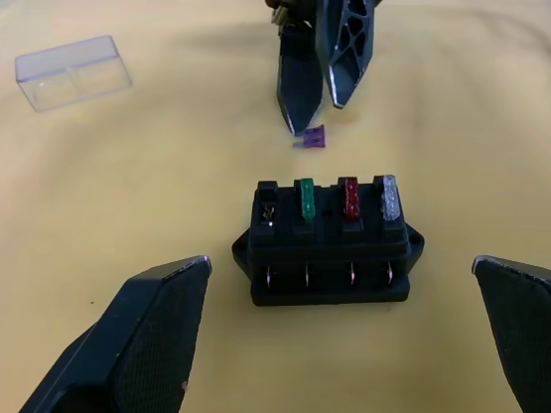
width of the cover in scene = 1.5 inches
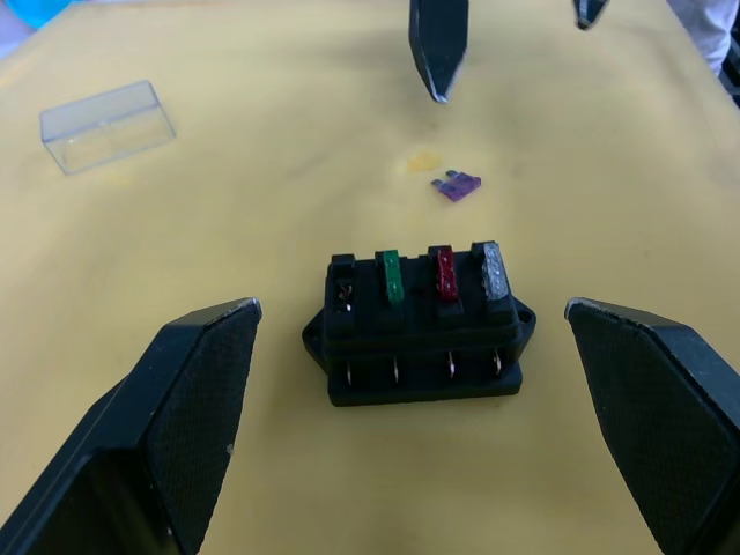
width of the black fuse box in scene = 1.8 inches
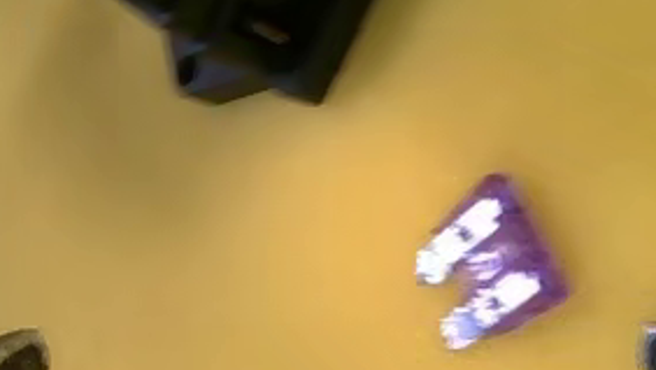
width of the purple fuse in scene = 0.6 inches
